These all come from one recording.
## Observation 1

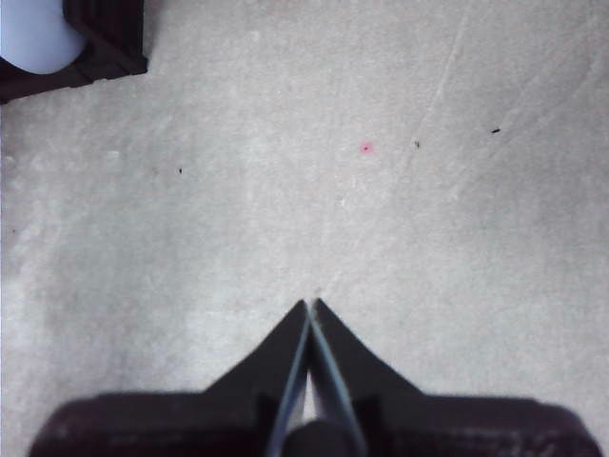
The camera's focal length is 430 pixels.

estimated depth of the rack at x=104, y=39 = 35 cm.
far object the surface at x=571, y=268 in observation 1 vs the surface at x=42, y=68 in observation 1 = The surface at x=42, y=68 in observation 1.
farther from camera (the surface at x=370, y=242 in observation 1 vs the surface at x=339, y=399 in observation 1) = The surface at x=370, y=242 in observation 1.
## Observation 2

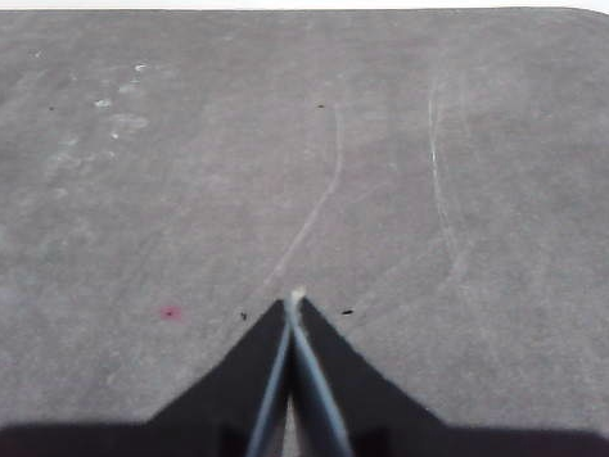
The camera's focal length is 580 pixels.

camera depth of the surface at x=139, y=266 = 32 cm.
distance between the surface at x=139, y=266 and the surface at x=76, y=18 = 47 cm.
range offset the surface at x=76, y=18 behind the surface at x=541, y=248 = 33 cm.
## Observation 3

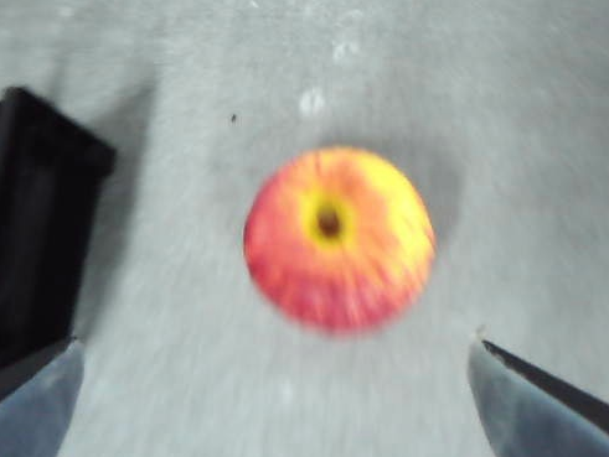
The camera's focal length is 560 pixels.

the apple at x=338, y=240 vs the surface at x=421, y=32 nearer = The apple at x=338, y=240.
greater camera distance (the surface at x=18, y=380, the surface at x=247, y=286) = The surface at x=247, y=286.
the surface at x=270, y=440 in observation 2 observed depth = 10 cm.
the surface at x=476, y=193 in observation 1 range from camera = 30 cm.
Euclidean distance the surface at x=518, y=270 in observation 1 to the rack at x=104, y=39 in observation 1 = 36 cm.
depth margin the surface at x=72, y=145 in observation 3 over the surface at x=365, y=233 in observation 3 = 6 cm.
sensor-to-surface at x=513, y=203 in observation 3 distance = 26 cm.
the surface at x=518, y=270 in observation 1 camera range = 28 cm.
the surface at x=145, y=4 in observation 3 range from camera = 31 cm.
